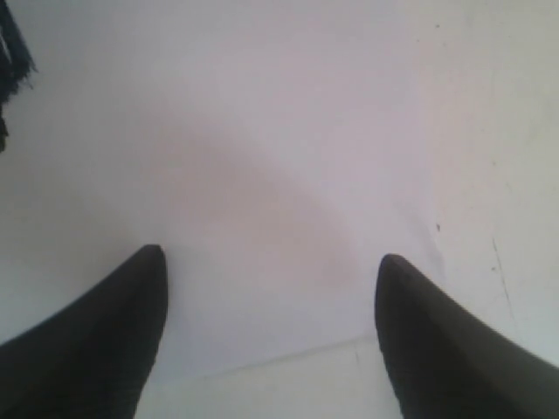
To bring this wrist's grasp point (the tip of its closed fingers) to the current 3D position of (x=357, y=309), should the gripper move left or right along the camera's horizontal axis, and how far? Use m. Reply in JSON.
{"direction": "right", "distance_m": 0.027}

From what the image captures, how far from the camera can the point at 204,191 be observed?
135mm

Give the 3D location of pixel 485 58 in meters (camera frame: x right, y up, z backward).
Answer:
(0.071, 0.046, -0.149)

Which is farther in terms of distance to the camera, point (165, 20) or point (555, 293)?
point (555, 293)

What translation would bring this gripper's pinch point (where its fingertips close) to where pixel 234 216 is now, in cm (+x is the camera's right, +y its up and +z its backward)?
(-1.3, 2.4, -1.7)

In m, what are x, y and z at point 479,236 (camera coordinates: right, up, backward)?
(0.070, -0.016, -0.152)

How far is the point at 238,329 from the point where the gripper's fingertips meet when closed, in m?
0.03

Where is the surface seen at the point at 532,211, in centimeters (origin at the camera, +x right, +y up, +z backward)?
(9.1, -0.7, -15.5)

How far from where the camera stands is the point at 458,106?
148 mm

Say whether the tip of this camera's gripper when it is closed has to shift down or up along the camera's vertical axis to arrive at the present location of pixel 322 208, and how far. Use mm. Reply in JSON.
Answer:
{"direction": "up", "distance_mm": 26}

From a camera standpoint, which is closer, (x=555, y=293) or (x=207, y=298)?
(x=207, y=298)

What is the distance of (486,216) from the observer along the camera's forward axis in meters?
0.15

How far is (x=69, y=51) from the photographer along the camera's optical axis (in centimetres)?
12.6

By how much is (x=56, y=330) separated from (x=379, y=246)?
10.1 centimetres

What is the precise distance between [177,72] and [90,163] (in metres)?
0.04

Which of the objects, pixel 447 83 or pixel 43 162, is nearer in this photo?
pixel 43 162

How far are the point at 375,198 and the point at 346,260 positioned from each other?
2.3 centimetres

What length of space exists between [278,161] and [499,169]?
0.08 meters

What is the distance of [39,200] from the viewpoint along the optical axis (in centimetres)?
12.7

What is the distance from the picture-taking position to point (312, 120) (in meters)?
0.14

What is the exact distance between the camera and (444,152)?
14.8 cm

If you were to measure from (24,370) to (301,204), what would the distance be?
92 millimetres

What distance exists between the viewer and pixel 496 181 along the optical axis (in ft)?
0.50

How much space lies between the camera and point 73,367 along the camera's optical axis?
0.07m

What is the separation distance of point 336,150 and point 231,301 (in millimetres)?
60
